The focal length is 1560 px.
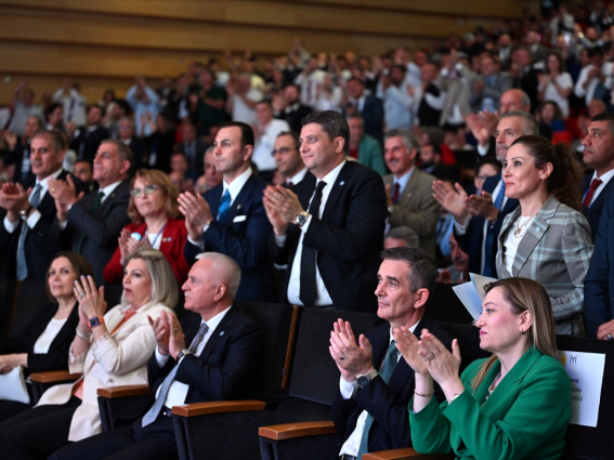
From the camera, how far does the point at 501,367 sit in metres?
4.57

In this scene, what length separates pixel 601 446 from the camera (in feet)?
14.3

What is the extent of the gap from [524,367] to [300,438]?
1155 millimetres

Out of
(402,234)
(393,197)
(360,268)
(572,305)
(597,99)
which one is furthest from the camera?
(597,99)

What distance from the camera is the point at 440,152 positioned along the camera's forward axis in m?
12.6

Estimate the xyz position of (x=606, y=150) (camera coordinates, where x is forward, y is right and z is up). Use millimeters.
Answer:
(7181, 1379, 364)

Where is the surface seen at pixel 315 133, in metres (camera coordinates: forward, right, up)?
(6.77, 0.04, 0.42)

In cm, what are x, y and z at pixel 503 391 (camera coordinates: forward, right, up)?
(438, 55, -45)

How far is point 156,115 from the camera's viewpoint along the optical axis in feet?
70.9

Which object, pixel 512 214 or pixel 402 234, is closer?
pixel 512 214

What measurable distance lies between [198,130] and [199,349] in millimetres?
14349

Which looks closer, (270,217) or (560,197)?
(560,197)

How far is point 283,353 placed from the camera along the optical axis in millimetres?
6348

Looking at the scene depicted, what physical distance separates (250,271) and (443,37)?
74.7 ft

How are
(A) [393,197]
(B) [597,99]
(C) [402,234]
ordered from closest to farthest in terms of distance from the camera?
(C) [402,234] < (A) [393,197] < (B) [597,99]

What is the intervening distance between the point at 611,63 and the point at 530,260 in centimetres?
1188

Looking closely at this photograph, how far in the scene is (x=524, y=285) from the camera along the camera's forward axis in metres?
4.45

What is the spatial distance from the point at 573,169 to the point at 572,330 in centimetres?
66

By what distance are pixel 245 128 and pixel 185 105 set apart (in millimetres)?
13727

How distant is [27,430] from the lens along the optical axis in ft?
22.0

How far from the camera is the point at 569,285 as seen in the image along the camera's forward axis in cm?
535

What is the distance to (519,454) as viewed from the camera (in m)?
4.11

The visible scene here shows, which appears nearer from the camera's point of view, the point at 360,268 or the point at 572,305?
the point at 572,305
